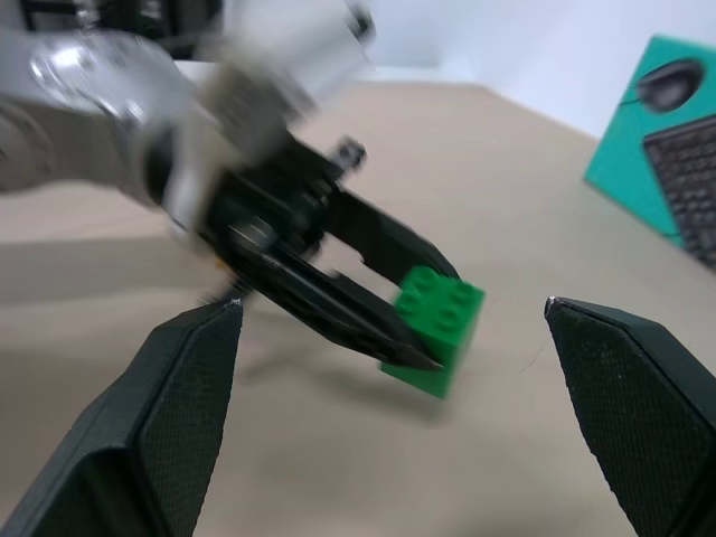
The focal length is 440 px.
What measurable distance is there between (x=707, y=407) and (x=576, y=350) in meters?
0.029

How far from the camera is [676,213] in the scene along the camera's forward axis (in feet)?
1.399

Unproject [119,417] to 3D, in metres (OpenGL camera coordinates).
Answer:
(-0.031, -0.020, -0.059)

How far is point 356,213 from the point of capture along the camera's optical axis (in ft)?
0.663

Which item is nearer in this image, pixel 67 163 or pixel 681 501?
pixel 681 501

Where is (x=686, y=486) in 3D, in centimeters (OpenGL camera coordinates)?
(4.7, -3.1, -6.1)

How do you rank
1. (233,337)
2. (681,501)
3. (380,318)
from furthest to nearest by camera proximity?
(380,318) > (233,337) > (681,501)

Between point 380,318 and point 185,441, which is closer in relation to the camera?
point 185,441

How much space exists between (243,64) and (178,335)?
7.8cm

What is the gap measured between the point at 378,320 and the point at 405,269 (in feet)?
0.170

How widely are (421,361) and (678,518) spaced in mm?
106

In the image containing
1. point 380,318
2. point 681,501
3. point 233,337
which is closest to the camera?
point 681,501

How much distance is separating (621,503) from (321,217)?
0.140m

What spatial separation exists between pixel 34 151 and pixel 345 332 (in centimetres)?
14.7

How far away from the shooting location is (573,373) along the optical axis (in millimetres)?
91

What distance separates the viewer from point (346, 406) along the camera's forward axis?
0.674 ft

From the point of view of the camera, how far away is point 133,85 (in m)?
0.181

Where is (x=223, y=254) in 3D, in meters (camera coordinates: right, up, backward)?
(-0.047, 0.004, -0.167)

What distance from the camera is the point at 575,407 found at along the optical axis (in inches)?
3.59

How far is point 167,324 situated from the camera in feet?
0.262

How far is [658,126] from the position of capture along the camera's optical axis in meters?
0.448

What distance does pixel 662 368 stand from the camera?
0.221 ft

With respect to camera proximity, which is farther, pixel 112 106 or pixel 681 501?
pixel 112 106
